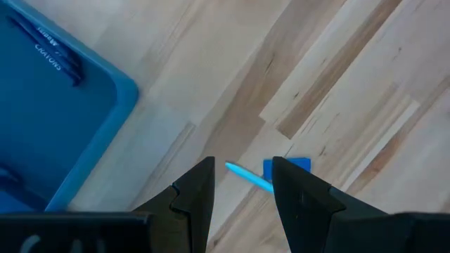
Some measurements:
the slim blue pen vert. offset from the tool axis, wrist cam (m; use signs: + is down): +0.08
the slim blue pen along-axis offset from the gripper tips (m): 0.12
